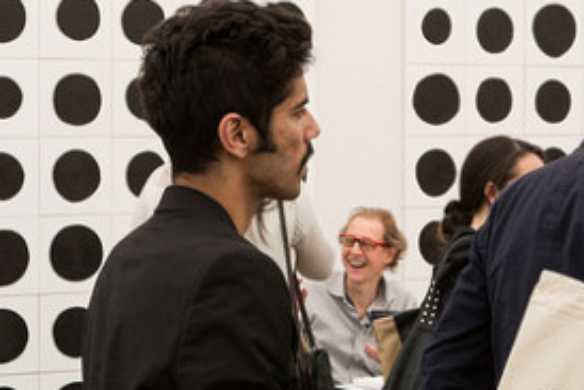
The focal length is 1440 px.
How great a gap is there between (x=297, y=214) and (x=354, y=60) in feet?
10.5

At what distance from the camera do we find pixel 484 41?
7.03m

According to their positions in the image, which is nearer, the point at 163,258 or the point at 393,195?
the point at 163,258

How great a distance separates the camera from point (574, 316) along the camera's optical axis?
2.28 meters

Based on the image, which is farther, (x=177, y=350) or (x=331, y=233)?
(x=331, y=233)

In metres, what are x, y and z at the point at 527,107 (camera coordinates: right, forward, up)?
(1.17, 7.12, 0.43)

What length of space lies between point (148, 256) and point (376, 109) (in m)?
4.93

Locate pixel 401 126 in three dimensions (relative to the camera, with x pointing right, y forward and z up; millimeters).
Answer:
(524, 6881, 325)

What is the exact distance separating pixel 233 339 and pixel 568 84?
5.58 meters

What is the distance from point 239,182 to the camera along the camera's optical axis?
6.72 feet

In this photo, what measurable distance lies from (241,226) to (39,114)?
445 cm

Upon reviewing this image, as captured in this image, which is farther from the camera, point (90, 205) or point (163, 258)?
point (90, 205)

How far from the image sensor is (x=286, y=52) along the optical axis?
2.03 m

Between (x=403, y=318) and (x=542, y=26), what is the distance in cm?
360

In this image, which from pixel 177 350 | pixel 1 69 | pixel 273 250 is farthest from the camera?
pixel 1 69

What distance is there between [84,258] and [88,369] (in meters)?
4.43

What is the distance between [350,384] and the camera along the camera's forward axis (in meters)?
5.24

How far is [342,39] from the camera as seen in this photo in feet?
22.3

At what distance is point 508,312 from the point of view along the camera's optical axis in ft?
8.19

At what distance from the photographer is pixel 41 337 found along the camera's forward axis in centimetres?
639

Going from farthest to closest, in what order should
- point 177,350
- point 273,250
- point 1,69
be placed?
point 1,69 → point 273,250 → point 177,350

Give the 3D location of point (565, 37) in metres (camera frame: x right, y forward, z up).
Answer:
(1.37, 7.19, 0.79)

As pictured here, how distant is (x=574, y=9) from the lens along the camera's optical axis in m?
7.20
